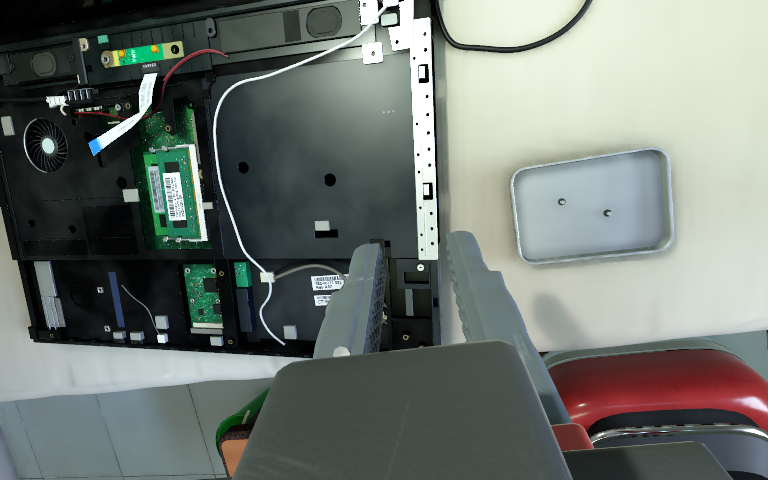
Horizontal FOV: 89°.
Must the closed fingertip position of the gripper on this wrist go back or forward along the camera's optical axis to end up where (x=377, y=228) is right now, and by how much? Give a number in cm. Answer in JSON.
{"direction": "forward", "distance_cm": 9.9}

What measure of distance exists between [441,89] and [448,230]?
9.5 cm

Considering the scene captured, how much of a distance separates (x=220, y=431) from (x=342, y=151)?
43.12 inches

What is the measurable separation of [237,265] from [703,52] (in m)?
0.335

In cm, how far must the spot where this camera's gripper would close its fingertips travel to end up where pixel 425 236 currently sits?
9.3

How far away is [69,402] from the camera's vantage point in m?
1.453

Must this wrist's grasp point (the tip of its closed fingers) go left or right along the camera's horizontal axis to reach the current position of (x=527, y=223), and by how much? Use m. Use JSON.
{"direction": "right", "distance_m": 0.082}

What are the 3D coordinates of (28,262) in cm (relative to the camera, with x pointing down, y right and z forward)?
(2.0, -31.6, 35.1)

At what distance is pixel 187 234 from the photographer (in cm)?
30.6

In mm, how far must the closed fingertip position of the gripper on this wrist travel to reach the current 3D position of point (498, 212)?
122

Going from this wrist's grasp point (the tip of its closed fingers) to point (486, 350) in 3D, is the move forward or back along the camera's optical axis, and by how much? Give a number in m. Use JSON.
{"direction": "back", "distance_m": 0.121}

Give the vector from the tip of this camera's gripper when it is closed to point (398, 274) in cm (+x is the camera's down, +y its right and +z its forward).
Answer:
(1.7, -0.3, 10.3)

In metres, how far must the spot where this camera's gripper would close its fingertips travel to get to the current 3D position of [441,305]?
0.123

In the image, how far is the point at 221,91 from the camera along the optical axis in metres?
0.275

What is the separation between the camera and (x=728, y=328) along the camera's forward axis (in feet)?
0.827

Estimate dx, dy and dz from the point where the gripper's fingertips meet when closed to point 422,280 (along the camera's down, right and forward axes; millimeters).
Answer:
(22, 14, 107)

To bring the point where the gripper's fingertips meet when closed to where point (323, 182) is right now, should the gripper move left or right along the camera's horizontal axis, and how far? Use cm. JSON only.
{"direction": "left", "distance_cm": 5.5}

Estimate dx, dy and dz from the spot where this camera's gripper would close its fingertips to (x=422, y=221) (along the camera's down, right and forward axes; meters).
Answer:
(-0.019, 0.012, 0.091)

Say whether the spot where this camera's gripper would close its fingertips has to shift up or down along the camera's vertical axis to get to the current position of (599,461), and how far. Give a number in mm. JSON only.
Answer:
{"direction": "down", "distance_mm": 24}

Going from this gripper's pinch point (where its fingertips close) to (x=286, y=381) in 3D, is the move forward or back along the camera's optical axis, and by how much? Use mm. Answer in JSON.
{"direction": "back", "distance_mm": 120}
